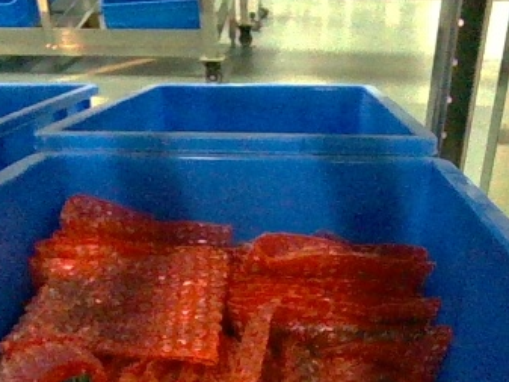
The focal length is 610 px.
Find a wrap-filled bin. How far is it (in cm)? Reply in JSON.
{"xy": [183, 117], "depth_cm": 95.7}
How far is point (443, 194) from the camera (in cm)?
46.0
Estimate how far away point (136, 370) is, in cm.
34.6
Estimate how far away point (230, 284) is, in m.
0.430
